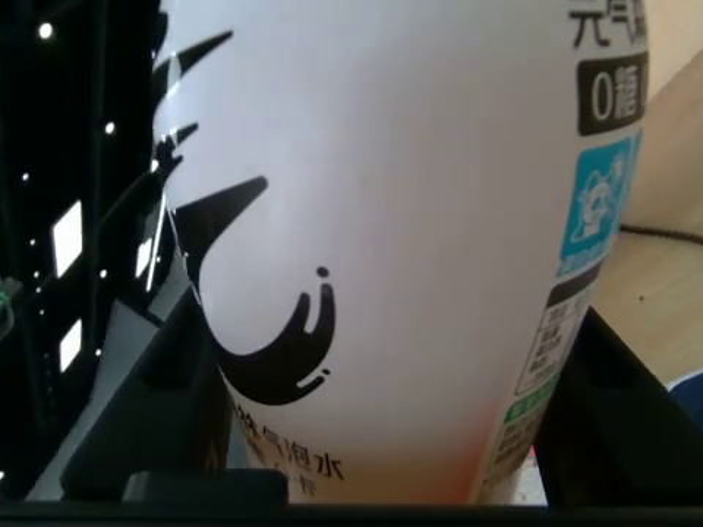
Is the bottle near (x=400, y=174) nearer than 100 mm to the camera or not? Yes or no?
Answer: yes
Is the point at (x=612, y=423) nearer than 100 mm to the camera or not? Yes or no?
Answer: yes
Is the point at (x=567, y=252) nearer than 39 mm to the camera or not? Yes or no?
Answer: no
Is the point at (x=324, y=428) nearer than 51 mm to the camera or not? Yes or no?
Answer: no
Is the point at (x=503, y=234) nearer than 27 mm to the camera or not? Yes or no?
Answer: no
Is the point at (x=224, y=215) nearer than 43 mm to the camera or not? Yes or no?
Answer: no
